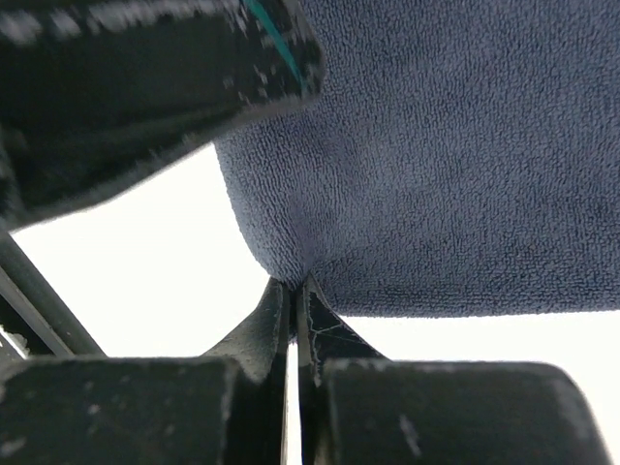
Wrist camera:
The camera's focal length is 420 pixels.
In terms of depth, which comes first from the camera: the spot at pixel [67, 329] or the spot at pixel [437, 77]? The spot at pixel [437, 77].
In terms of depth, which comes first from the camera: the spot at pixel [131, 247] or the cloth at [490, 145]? The cloth at [490, 145].
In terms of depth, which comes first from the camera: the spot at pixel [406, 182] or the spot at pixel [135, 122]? The spot at pixel [135, 122].
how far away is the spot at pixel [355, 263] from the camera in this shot 14.0 cm.
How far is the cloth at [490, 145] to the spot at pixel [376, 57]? 4.3 cm.
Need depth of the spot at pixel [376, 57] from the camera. 12.3 cm.
